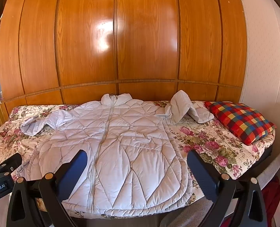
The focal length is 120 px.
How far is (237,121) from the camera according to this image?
461mm

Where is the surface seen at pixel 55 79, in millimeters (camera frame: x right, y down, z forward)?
(-576, -243, 670)

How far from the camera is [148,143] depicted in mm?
386

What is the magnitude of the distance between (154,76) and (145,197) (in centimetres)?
69.1

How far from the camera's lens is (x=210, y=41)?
2.183ft

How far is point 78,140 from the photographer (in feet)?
1.219

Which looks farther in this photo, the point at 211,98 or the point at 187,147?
the point at 211,98

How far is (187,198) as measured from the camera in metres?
0.222

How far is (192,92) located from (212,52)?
1.190 ft

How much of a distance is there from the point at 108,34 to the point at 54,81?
19.31 inches

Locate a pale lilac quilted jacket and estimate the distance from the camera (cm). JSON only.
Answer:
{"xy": [117, 149], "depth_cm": 35.0}

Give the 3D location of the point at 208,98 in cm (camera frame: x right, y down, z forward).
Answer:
(56.2, -12.8, 87.6)

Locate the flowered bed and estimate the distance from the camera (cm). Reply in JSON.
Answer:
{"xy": [213, 145], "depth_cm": 40.6}

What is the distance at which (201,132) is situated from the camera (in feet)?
1.584

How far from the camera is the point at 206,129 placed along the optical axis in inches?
20.09

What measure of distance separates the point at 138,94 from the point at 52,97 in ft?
2.086

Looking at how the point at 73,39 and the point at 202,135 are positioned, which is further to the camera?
the point at 73,39

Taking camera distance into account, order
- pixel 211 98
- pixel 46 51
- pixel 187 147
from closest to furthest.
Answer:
pixel 187 147 → pixel 46 51 → pixel 211 98

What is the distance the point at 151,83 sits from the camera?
0.780m
